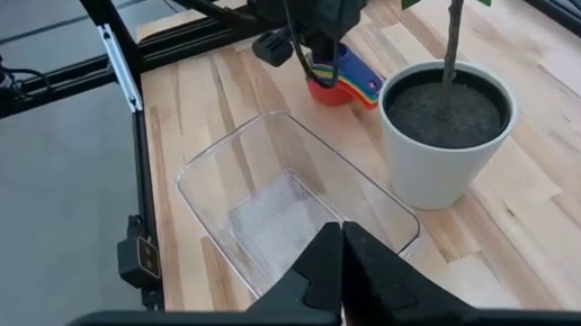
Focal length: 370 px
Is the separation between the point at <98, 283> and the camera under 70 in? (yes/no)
Yes
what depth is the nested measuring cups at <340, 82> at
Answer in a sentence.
The camera is 20.4 in from the nested measuring cups at <340, 82>.
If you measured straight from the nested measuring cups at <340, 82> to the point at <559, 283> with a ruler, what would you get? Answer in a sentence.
I'd say 13.9 in.
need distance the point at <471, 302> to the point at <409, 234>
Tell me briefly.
Somewhere around 3.8 in.
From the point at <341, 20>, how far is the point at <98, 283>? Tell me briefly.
Best guess: 54.8 in.
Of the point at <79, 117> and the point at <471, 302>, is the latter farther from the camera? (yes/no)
No
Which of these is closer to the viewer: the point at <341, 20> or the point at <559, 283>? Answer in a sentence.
The nearer one is the point at <559, 283>.
